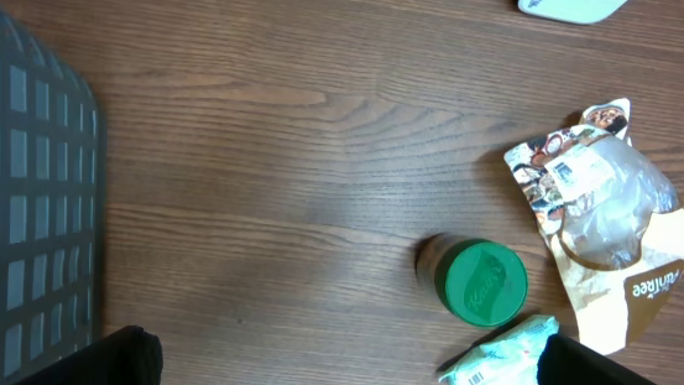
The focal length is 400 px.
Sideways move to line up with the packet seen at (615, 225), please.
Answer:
Right 241 mm.
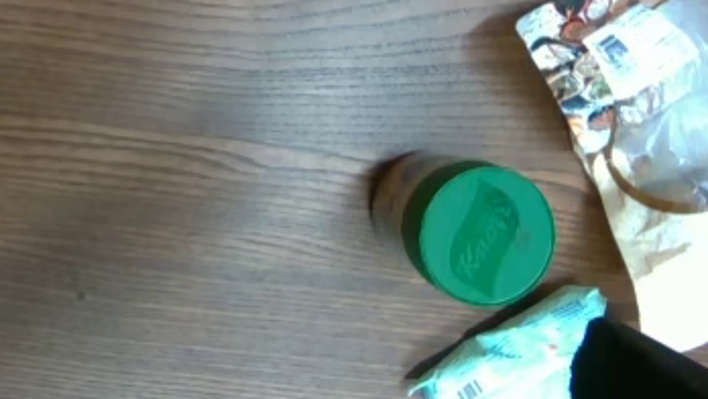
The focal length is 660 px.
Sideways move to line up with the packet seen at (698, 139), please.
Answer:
Right 241 mm.
